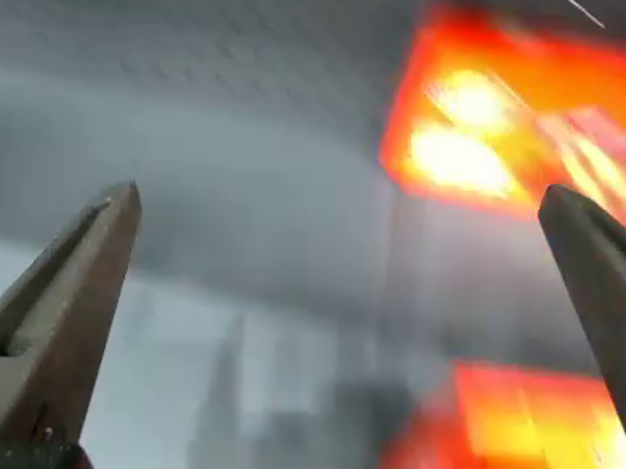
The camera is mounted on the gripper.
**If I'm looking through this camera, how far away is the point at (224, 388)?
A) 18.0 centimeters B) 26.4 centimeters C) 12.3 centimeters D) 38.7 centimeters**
B

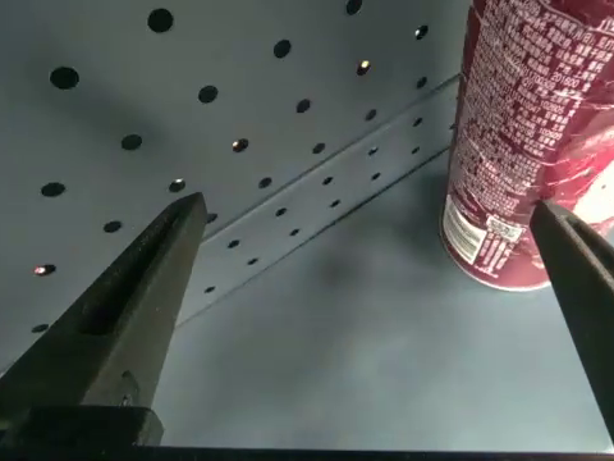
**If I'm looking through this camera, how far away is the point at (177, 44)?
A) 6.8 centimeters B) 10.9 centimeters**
B

